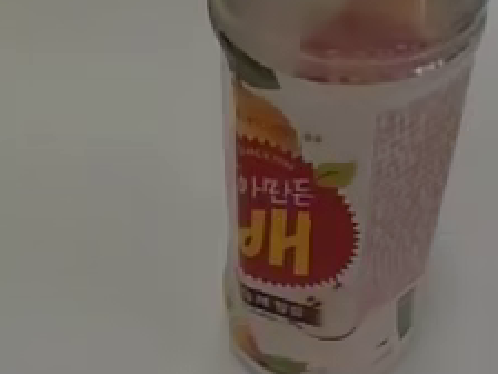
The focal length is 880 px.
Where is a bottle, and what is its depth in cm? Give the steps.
Position in the image: (347, 1)
Opposite edges: (212, 21), (483, 21)
Apparent size = 483 - 212 = 271 px
Actual size ≈ 6.2 cm
Depth = focal length · actual size / apparent size = 880 · 6.2 / 271 = 20.1 cm
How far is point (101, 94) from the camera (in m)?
0.386
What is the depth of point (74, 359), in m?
0.305
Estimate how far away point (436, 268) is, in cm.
34.0
